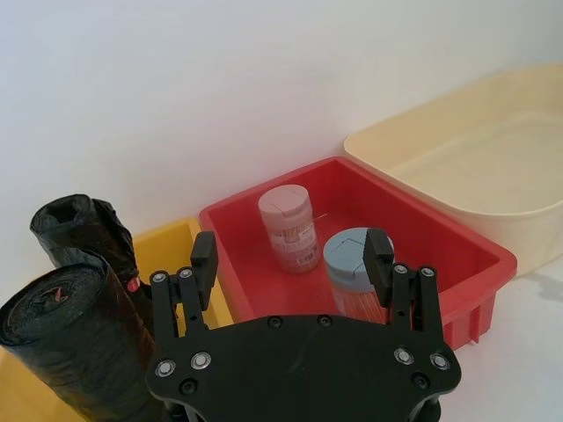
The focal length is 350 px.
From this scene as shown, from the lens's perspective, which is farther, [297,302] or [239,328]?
[297,302]

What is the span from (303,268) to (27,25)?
1.049 feet

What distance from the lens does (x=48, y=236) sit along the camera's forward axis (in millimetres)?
216

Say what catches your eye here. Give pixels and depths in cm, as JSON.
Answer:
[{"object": "similar black roll", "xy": [75, 229], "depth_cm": 21.9}, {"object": "garbage bag", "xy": [71, 344], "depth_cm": 13.5}, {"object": "yellow bin", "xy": [171, 242], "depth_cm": 37.9}]

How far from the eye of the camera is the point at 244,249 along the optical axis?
16.12 inches

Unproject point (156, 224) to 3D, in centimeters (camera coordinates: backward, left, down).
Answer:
(-38.3, 13.8, 1.4)

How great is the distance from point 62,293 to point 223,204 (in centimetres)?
25.1

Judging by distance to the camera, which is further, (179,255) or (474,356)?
(179,255)

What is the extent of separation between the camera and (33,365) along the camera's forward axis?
0.135 metres

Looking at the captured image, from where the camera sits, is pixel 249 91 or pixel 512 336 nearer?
pixel 512 336

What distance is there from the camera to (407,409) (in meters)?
0.092

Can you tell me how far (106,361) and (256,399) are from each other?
8.6 centimetres

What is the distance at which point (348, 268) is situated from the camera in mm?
239

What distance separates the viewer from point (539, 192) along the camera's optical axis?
0.404m

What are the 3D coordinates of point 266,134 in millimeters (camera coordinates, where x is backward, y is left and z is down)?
(-405, 17, -90)

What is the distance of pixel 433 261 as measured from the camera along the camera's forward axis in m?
0.305

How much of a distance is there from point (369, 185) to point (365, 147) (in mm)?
121

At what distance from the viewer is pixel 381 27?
413mm
